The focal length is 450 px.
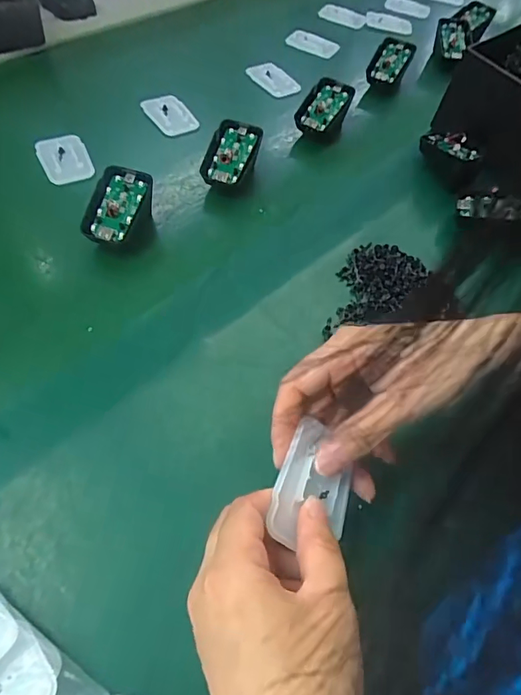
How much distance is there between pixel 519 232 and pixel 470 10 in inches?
17.99

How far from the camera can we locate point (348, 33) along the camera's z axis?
65.6cm

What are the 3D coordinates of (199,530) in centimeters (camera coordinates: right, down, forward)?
(-3.9, 11.7, 29.1)

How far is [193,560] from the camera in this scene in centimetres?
28.1

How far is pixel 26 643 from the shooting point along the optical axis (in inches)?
8.81

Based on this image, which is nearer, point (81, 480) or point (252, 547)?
point (252, 547)

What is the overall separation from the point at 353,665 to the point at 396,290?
28.2 cm

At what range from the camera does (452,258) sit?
43.2cm

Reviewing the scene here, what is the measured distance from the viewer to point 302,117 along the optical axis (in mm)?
487

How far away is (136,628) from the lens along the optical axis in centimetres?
25.1

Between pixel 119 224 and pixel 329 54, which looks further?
pixel 329 54

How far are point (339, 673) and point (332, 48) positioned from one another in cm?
70.5

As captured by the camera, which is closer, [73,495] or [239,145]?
[73,495]

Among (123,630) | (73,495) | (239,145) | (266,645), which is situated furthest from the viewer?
(239,145)

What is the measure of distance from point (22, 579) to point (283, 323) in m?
0.236

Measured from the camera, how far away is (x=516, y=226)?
0.410m

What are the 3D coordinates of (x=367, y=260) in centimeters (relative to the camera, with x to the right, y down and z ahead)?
(9.5, -7.6, 40.0)

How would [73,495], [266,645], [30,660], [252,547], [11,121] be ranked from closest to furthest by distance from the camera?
[266,645] → [252,547] → [30,660] → [73,495] → [11,121]

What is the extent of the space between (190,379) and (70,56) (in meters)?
0.468

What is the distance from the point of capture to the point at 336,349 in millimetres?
242

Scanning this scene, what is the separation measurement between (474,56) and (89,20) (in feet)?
1.534

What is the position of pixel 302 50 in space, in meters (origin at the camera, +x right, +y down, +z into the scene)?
(0.057, -0.402, 0.613)

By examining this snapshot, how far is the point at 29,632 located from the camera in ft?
0.746
